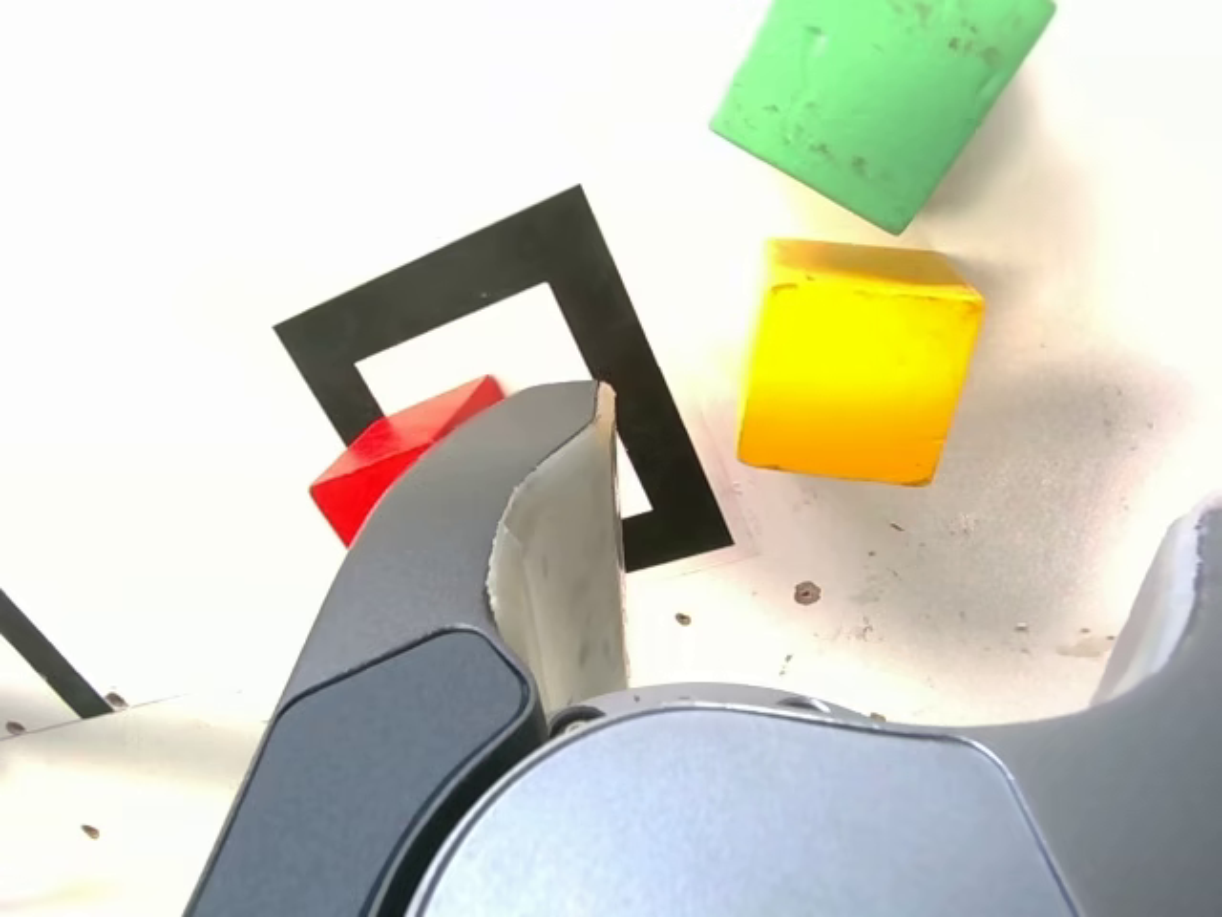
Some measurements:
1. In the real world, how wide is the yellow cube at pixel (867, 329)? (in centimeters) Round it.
about 4 centimeters
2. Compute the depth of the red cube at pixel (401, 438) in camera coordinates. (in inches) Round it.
about 7 inches
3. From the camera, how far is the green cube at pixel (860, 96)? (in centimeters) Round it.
about 12 centimeters
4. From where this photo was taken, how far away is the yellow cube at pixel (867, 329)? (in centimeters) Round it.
about 14 centimeters
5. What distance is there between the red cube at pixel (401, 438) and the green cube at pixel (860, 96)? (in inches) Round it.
about 5 inches
